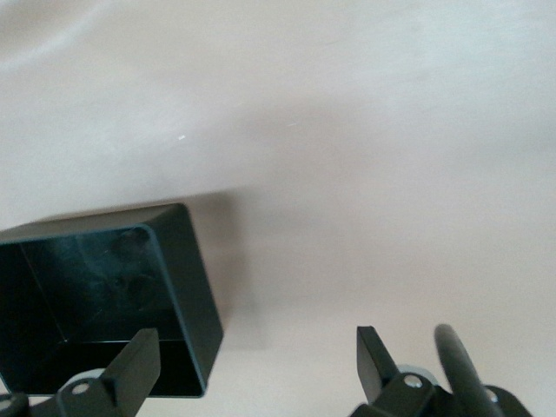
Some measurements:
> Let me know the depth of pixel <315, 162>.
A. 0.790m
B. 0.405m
B. 0.405m
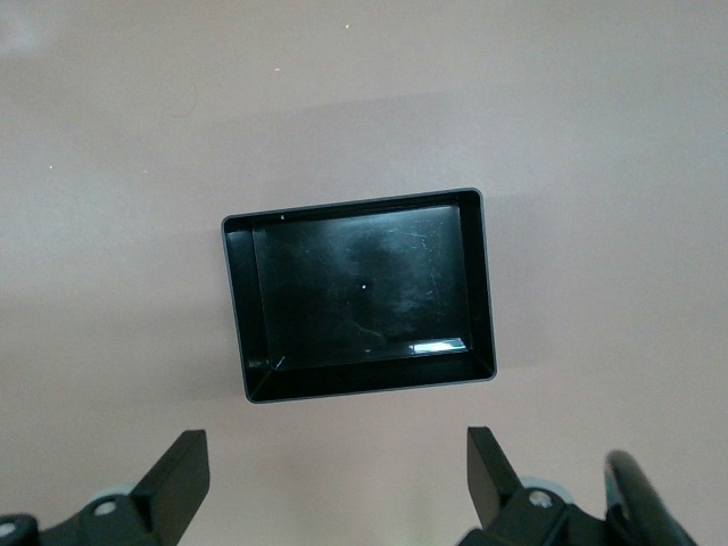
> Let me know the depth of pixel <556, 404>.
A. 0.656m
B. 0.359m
A. 0.656m
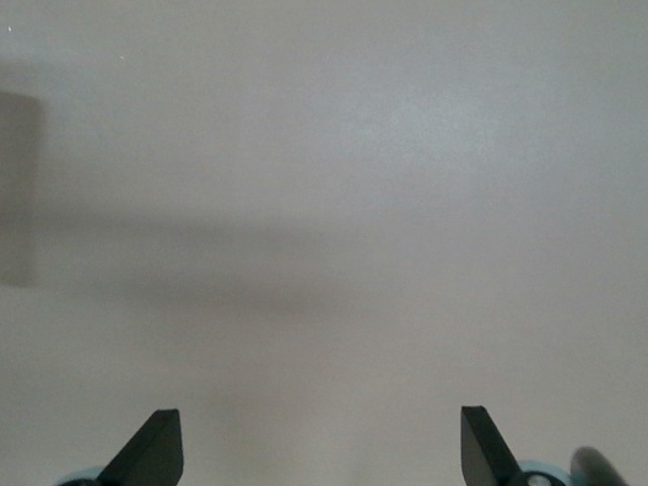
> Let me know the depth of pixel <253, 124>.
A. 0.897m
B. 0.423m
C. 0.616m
C. 0.616m
